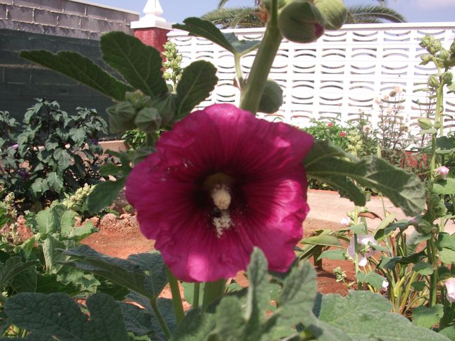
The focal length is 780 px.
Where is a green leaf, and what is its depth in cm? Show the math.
Location: (365, 176)
Edge pixels: (306, 156), (425, 201)
Size in the image = sqrt((425 - 306)**2 + (201 - 156)**2) = 127 px
Real size ~ 7.5 cm
Depth = focal length * real size / size in the image = 780 * 7.5 / 127 = 46.1 cm
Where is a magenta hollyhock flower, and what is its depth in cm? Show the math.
Location: (223, 192)
Edge pixels: (145, 234), (312, 144)
Size in the image = sqrt((312 - 145)**2 + (234 - 144)**2) = 190 px
Real size ~ 11.2 cm
Depth = focal length * real size / size in the image = 780 * 11.2 / 190 = 46.0 cm
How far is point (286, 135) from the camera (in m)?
0.46
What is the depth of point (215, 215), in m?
0.47
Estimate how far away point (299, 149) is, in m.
0.46
